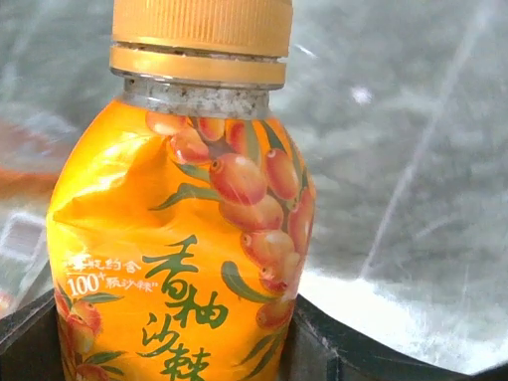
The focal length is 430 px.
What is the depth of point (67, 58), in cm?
25.7
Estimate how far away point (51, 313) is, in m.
0.102
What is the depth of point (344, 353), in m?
0.082
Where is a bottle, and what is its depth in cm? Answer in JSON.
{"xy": [180, 216], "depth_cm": 8.5}
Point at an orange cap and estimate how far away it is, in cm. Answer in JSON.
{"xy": [204, 27], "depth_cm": 8.0}
